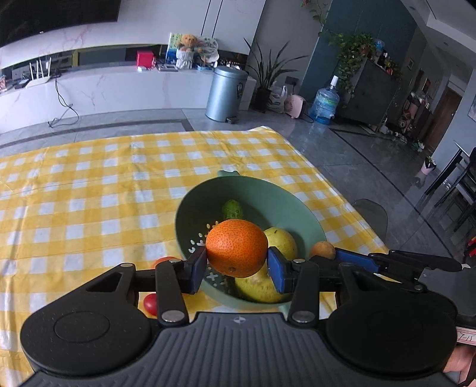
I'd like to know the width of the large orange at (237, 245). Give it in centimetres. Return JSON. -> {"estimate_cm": 4.1}
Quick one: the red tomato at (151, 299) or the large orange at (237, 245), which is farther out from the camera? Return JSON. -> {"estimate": "red tomato"}
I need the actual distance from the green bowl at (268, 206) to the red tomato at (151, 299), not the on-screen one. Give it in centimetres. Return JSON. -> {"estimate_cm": 21.9}
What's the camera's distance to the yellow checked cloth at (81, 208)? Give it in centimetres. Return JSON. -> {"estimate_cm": 29.7}
